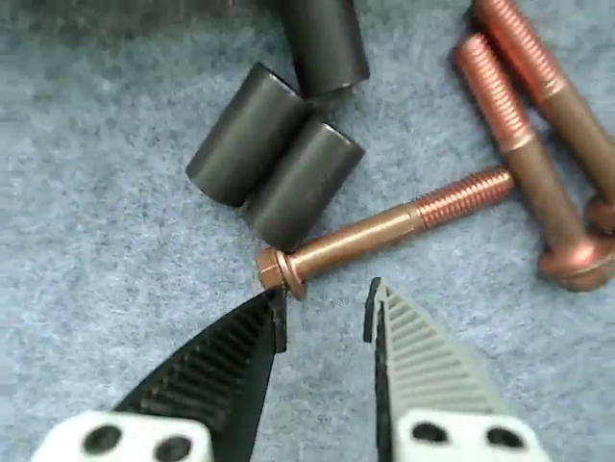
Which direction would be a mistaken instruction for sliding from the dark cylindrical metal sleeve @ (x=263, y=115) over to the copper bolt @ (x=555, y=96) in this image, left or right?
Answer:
Left
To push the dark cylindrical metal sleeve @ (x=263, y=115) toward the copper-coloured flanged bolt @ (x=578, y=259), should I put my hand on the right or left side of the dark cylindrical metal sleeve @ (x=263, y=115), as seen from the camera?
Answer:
Left
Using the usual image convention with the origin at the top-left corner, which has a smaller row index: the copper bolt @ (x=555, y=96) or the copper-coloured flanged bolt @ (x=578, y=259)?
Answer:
The copper bolt
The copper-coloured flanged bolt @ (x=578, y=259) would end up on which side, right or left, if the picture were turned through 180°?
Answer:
Left
